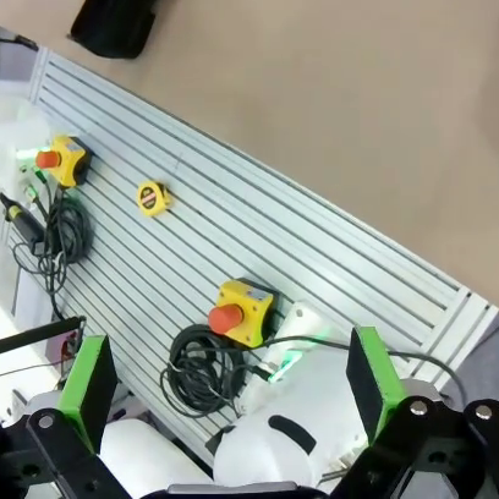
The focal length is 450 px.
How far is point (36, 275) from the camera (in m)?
1.048
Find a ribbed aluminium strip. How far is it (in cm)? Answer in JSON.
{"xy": [322, 256], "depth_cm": 61.3}
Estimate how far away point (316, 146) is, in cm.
45.3
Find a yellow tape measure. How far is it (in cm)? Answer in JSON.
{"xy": [153, 197], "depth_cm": 76.7}
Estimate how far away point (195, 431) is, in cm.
79.4
